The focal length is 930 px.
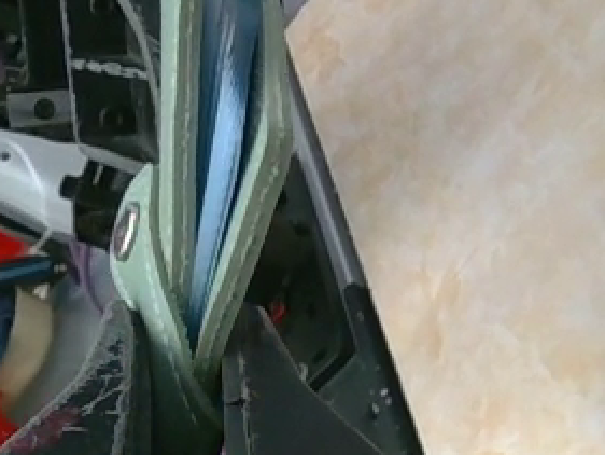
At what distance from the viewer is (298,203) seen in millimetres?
599

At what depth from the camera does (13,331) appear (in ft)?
2.700

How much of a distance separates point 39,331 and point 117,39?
0.649 meters

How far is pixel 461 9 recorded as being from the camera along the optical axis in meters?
0.567

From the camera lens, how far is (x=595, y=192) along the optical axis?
415mm

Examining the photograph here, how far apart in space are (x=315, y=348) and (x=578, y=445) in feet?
0.585

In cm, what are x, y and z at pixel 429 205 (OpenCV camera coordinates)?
(6.7, -1.2, 50.5)

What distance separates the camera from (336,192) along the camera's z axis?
0.595m

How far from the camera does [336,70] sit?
2.174ft

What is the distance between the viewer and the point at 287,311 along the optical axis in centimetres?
54.3

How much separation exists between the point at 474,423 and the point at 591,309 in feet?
0.234

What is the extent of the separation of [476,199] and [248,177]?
0.363 metres

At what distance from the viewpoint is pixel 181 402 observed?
0.120 meters

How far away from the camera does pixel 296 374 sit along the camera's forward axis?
0.109 metres

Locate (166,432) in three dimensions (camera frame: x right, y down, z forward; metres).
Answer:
(-0.018, 0.026, 0.119)

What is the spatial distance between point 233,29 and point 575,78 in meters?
0.359

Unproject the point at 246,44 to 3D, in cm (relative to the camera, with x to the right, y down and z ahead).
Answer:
(-0.8, -2.6, 13.0)
